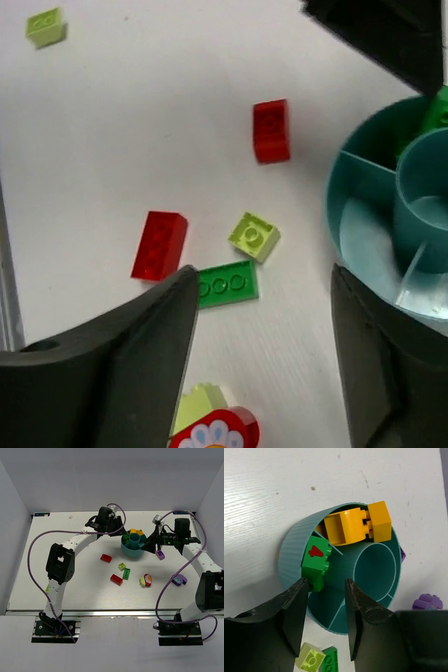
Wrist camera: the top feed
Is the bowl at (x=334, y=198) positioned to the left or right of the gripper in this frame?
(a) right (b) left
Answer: (a) right
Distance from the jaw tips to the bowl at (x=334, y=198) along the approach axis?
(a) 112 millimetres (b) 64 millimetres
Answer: (a) 112 millimetres
